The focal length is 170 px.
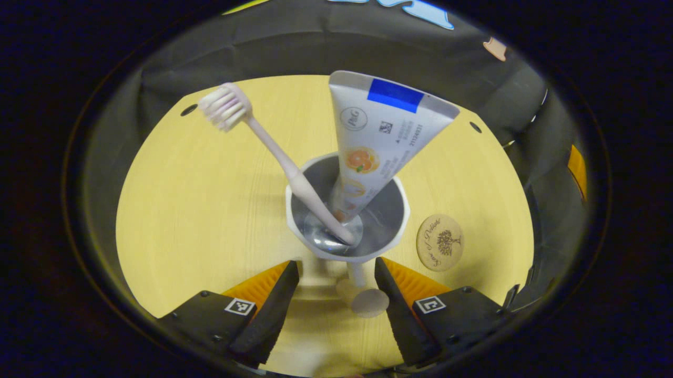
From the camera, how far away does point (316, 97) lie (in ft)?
1.040

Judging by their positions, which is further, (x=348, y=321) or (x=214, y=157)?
(x=214, y=157)

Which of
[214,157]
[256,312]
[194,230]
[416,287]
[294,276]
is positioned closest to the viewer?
[256,312]

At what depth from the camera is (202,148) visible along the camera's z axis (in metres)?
0.229

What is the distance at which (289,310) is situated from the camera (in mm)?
152

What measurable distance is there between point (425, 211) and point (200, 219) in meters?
0.331

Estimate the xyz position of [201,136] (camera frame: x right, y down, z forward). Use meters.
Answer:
(-0.275, -0.135, 0.242)

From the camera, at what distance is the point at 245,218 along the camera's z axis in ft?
0.628

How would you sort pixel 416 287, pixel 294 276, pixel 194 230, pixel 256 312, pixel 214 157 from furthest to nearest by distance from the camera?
pixel 214 157 > pixel 194 230 > pixel 294 276 > pixel 416 287 > pixel 256 312

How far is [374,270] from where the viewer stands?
18.7 centimetres

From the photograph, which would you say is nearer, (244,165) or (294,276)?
(294,276)

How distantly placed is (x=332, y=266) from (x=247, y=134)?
276mm

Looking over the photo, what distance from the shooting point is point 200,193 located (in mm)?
194

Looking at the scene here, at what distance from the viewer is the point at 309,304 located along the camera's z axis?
0.160 meters

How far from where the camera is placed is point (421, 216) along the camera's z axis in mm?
225

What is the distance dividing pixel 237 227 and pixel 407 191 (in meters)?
0.247

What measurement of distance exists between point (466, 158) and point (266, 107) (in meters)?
0.472

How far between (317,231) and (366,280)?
94 mm

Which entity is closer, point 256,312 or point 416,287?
point 256,312

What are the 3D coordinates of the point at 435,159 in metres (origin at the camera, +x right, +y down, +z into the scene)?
(0.193, -0.077, 0.280)

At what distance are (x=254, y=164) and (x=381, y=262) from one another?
0.727ft

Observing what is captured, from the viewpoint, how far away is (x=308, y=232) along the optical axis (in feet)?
0.627

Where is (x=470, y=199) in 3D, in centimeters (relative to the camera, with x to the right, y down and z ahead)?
(26.9, 1.1, 25.6)
